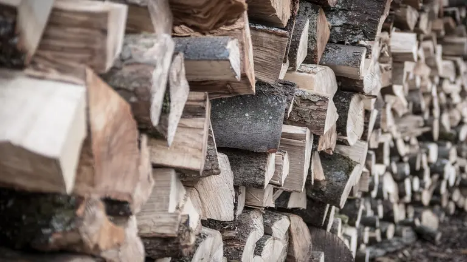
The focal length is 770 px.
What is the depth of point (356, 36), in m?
1.697
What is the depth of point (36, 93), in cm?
91.9
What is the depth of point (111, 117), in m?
0.972
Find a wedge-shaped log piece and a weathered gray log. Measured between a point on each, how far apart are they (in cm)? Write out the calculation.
Wedge-shaped log piece: at (148, 80), depth ≈ 100.7 cm
Weathered gray log: at (250, 119), depth ≈ 138.3 cm
Difference across the image ≈ 14.8 cm
Depth difference = 138.3 - 100.7 = 37.6 cm
Total distance = √(difference across the image² + depth difference²) = √(14.8² + 37.6²) = 40.4 cm
